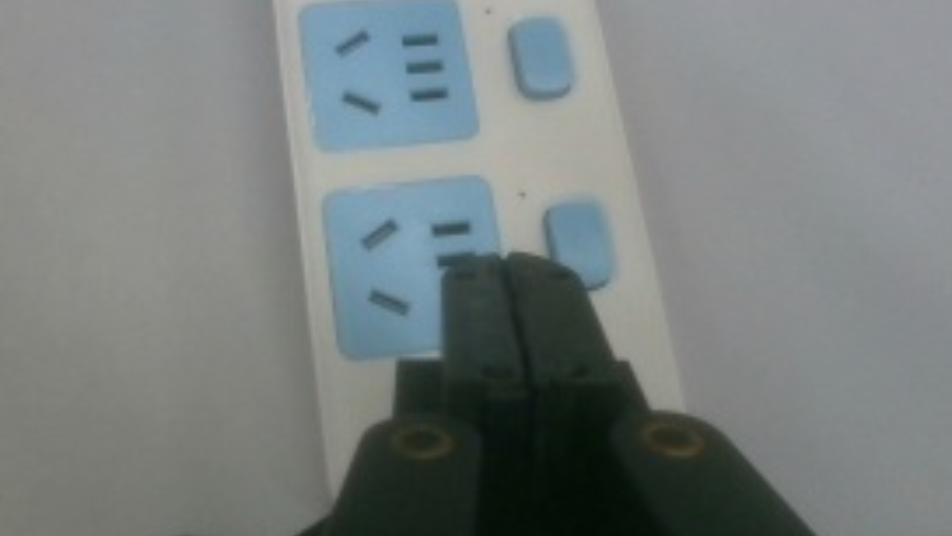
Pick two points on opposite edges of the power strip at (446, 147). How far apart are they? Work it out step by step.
Actual span ≈ 7.0 cm
Endpoints: (296, 167), (622, 125)
Span in the image = √((622 − 296)² + (167 − 125)²) = 329 px
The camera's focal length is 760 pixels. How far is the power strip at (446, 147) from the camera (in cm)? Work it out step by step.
Distance from the camera = focal length × actual span / span in the image = 760 × 7.0 / 329 = 16.2 cm
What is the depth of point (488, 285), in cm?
10.8
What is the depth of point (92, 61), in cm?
18.5
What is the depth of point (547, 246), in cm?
15.6
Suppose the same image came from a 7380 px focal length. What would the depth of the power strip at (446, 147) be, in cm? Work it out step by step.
Distance from the camera = focal length × actual span / span in the image = 7380 × 7.0 / 329 = 157.0 cm
